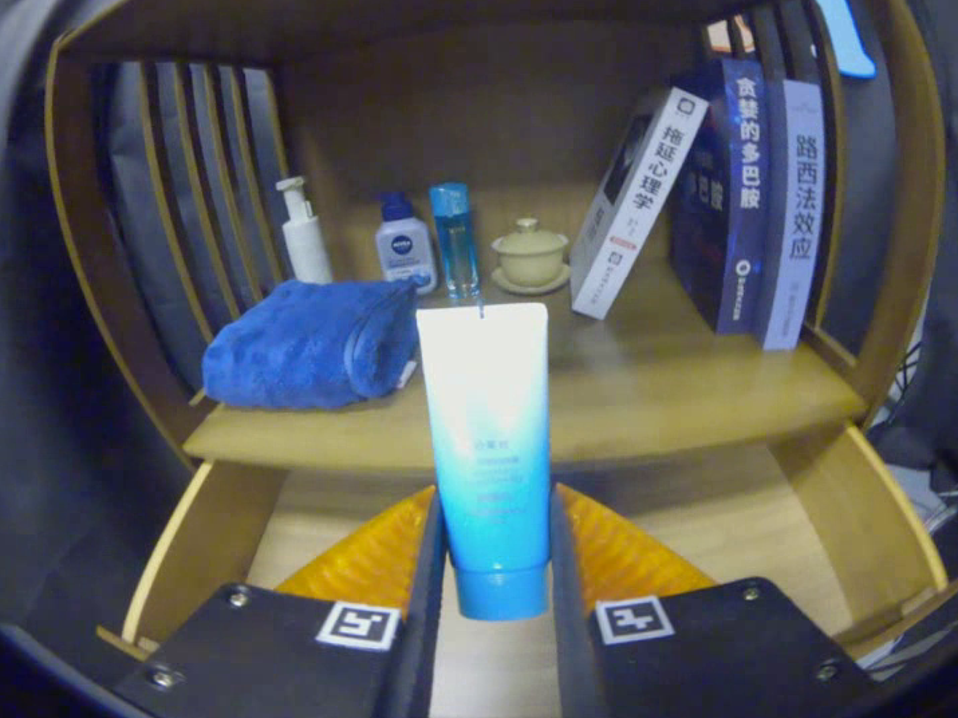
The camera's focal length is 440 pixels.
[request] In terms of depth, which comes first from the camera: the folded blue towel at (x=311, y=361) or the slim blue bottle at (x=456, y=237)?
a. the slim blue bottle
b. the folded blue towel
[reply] b
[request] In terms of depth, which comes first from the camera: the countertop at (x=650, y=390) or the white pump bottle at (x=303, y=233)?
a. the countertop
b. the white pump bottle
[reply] a
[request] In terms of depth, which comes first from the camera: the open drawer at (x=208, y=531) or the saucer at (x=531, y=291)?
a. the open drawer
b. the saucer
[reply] a
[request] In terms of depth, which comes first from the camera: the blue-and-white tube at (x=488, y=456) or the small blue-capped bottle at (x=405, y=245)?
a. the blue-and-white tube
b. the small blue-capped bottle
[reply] a
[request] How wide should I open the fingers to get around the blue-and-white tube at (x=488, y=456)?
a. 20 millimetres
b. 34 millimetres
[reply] b
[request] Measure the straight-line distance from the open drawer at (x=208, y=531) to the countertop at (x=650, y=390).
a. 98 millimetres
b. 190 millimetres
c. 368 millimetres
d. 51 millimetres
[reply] c
